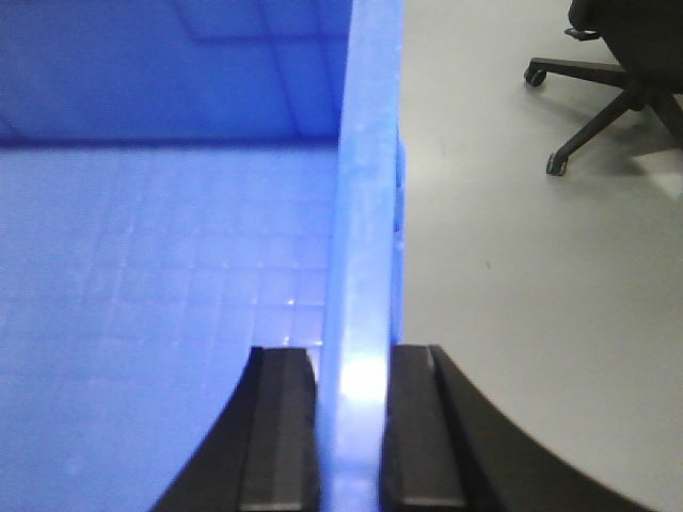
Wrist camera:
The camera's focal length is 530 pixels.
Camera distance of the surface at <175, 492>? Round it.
7 cm
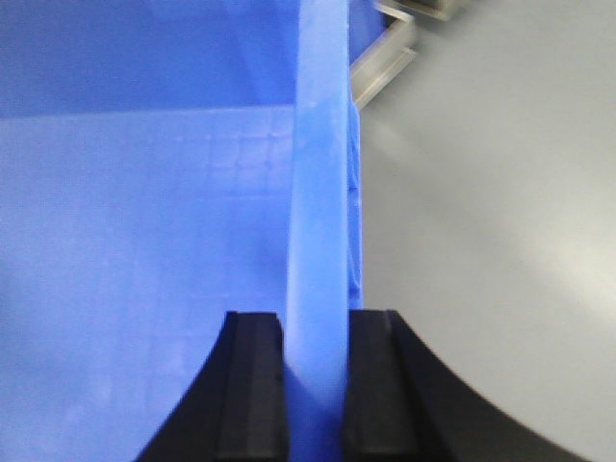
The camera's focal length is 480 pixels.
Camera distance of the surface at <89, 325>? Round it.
29 cm
